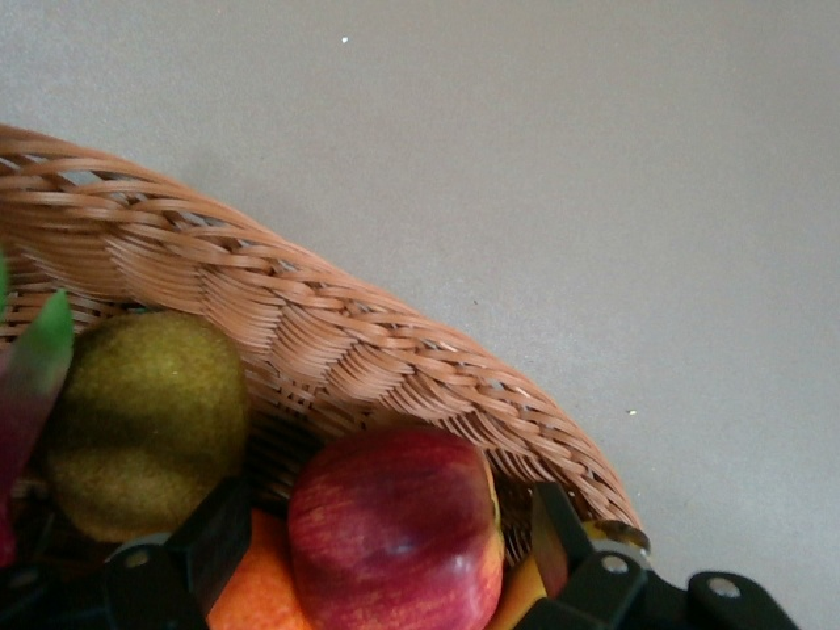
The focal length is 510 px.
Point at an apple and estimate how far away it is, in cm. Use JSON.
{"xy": [398, 545], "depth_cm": 13.5}
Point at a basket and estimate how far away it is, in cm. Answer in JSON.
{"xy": [343, 360], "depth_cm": 16.5}
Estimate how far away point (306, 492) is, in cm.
14.7
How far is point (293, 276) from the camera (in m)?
0.14
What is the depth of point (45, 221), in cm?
13.1
